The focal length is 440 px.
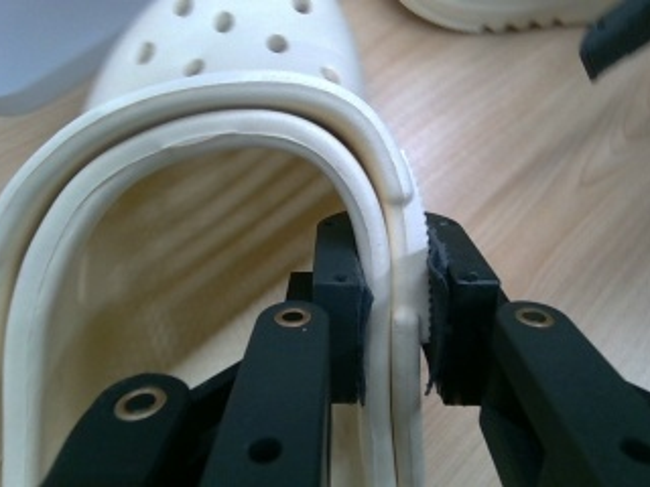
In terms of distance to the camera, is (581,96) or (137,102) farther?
(581,96)

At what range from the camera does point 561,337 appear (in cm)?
6.7

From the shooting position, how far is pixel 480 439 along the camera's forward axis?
0.548 feet

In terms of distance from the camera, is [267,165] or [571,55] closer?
[267,165]

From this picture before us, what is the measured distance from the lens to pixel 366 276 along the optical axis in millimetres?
91

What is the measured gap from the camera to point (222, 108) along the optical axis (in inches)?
3.52

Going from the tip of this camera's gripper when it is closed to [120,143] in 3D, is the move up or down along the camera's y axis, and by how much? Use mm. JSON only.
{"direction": "up", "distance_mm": 22}

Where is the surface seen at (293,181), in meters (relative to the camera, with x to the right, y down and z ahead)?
(-0.013, -0.026, 0.187)

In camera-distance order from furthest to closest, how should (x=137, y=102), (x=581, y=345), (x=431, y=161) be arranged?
(x=431, y=161) → (x=137, y=102) → (x=581, y=345)

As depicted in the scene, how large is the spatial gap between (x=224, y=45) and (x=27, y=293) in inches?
3.28

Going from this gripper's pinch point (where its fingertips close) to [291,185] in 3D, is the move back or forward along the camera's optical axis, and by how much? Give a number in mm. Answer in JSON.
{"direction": "forward", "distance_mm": 76}

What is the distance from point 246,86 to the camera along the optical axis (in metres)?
0.088

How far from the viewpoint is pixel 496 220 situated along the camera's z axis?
7.95 inches

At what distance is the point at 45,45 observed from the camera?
0.641 ft

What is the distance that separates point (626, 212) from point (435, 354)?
184mm

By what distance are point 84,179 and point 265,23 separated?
0.263ft

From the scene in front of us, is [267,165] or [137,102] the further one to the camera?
[267,165]

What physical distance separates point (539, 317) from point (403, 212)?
0.109ft

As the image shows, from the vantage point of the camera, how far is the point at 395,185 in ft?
0.298

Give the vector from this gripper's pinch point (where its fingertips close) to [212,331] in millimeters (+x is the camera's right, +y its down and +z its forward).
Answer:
(-57, 32, 58)

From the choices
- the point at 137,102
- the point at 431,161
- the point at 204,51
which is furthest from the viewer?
the point at 431,161

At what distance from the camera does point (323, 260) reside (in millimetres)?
89

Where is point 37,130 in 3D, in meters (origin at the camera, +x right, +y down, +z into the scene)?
(-0.122, -0.048, 0.191)

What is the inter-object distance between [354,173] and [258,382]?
0.047m

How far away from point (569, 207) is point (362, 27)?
0.464ft

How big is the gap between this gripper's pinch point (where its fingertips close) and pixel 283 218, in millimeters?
82

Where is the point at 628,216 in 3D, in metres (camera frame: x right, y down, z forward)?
(0.151, -0.014, 0.212)
